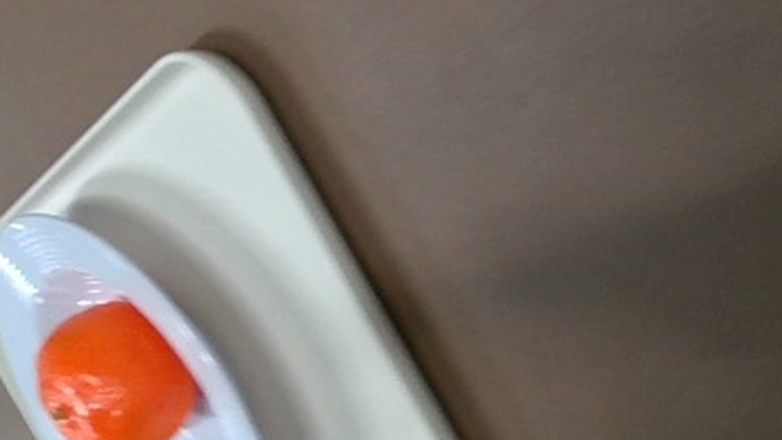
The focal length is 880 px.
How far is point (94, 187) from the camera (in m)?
0.422
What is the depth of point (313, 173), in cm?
31.7
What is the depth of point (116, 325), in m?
0.392
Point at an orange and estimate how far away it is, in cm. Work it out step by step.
Position in the image: (116, 386)
Edge pixels: (55, 423), (168, 344)
Apparent size = √((168 − 55)² + (423 − 344)²) = 138 px
True size ≈ 6.4 cm
Distance = focal length × true size ÷ apparent size = 880 × 6.4 ÷ 138 = 40.8 cm
